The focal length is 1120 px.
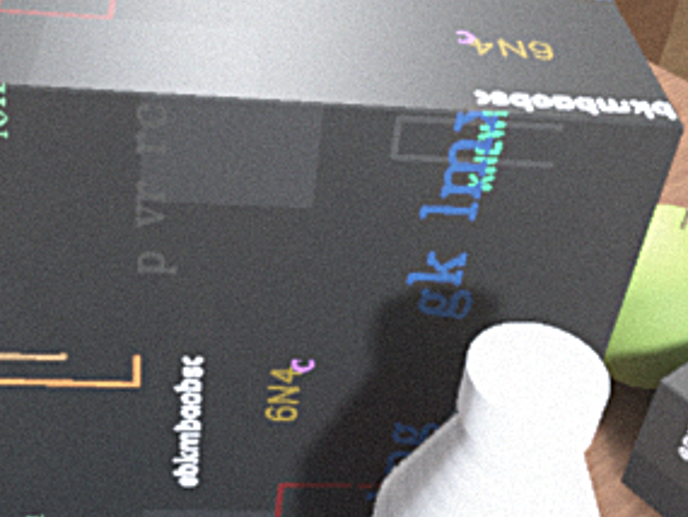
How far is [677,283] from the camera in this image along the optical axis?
1.475ft

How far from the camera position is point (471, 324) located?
11.69 inches

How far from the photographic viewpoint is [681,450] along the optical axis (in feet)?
1.38

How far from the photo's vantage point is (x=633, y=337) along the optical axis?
456mm
